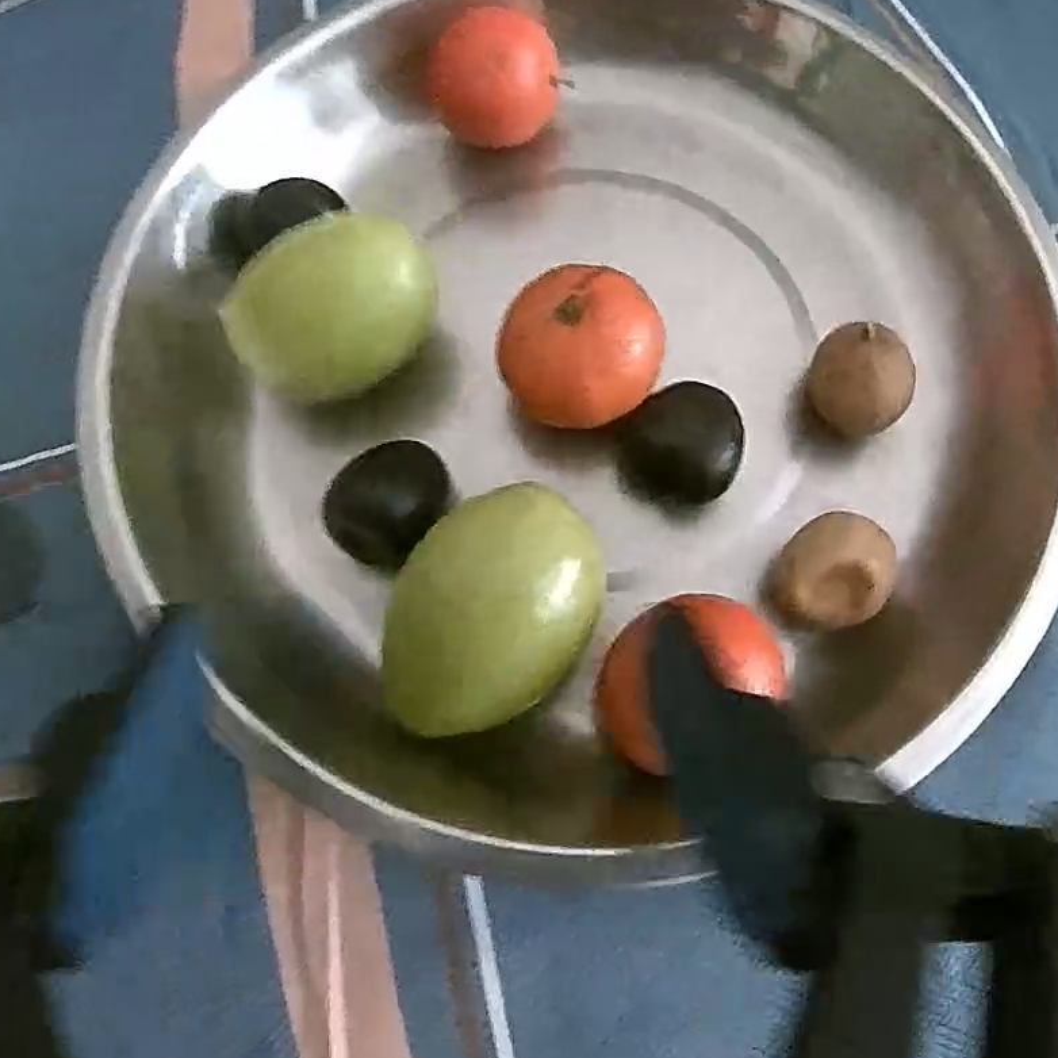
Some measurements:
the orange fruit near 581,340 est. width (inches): 1.4
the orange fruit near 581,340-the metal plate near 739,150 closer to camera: orange fruit
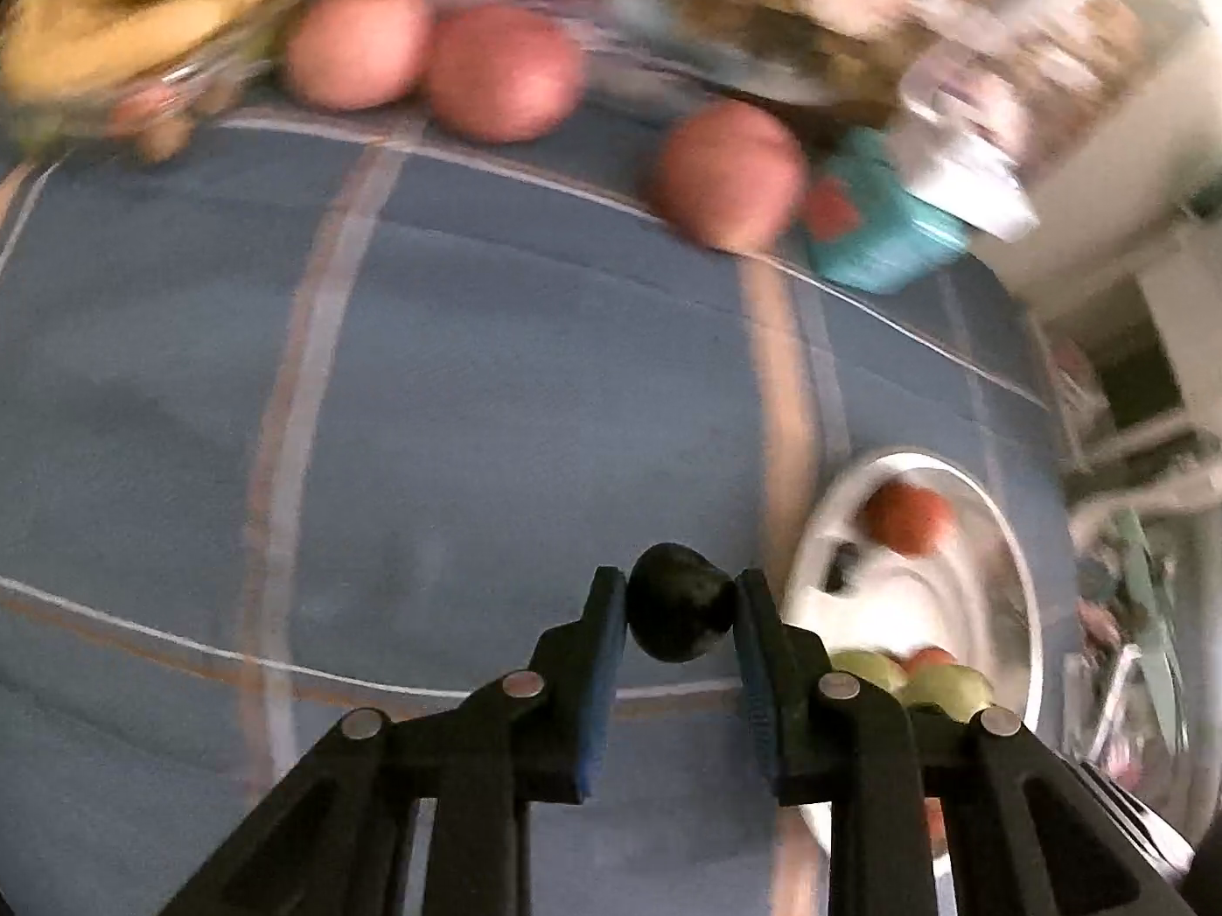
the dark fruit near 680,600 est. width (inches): 1.0
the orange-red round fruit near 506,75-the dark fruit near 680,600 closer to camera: dark fruit
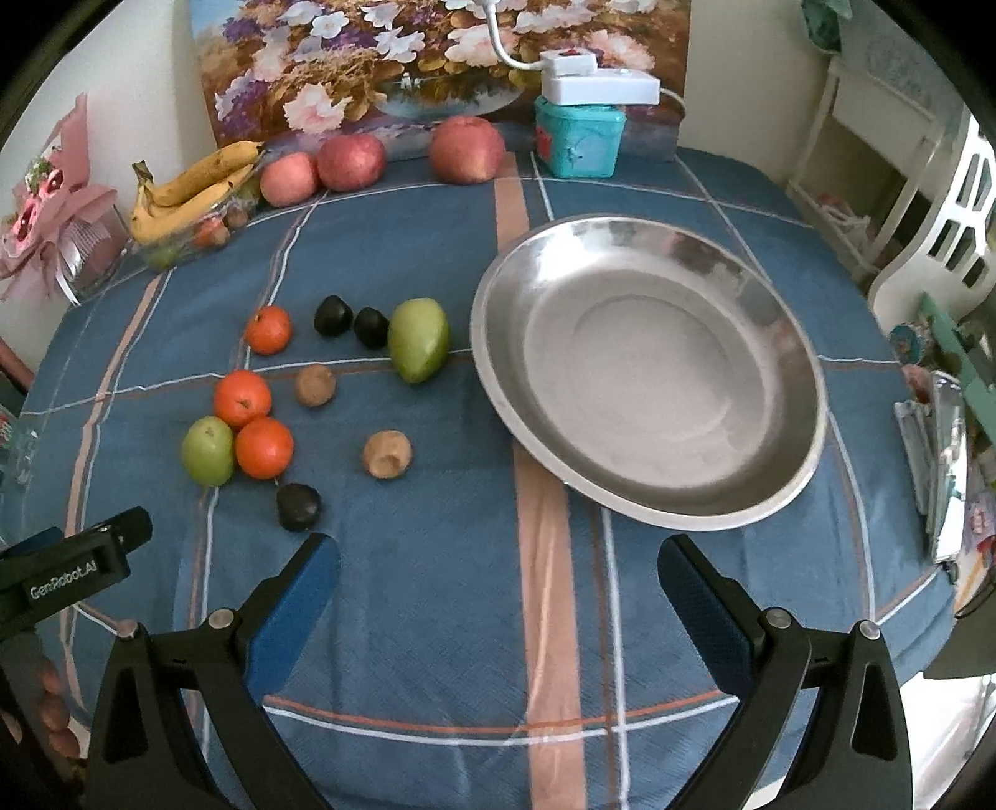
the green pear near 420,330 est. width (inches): 1.4
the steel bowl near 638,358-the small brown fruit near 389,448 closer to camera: small brown fruit
